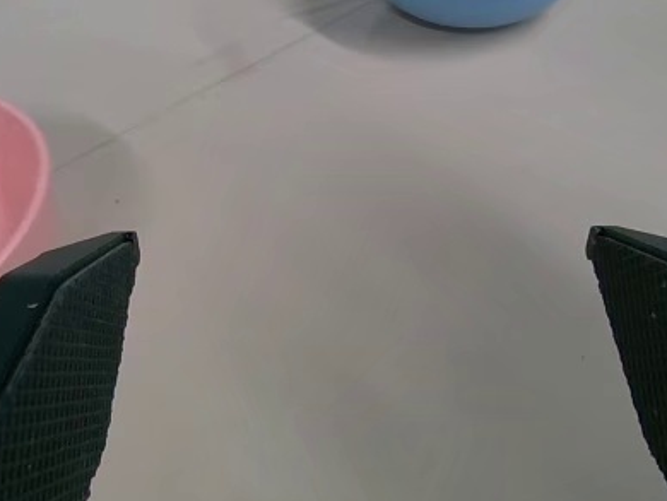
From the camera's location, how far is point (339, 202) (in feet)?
0.974

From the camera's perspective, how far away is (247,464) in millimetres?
219

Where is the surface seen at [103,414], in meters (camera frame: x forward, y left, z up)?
(0.086, 0.029, -0.021)

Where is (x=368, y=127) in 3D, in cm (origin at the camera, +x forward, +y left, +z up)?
(33.0, -1.7, 6.1)

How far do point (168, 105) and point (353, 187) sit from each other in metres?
0.119

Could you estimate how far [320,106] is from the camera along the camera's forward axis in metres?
0.344

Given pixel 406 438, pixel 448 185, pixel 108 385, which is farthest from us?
pixel 448 185

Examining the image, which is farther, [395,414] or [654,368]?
[395,414]

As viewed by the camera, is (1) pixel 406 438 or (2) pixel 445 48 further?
(2) pixel 445 48

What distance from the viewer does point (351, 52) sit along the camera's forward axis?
37.6cm

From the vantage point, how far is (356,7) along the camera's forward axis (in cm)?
40.8

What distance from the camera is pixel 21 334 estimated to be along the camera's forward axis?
6.5cm

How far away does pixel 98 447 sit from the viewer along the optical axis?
0.276 feet

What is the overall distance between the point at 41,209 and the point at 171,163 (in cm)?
10.0

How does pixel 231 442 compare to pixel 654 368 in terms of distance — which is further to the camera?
pixel 231 442

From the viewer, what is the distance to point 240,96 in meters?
0.355

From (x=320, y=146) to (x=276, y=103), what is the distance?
43mm

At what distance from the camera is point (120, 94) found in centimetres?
36.1

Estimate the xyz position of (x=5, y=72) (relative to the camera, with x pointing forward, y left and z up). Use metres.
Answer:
(0.383, 0.194, 0.105)

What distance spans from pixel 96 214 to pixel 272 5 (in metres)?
0.197

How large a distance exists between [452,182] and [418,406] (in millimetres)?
113

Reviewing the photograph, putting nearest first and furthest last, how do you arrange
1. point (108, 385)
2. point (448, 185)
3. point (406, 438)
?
point (108, 385)
point (406, 438)
point (448, 185)

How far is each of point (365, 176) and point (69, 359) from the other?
0.241 meters
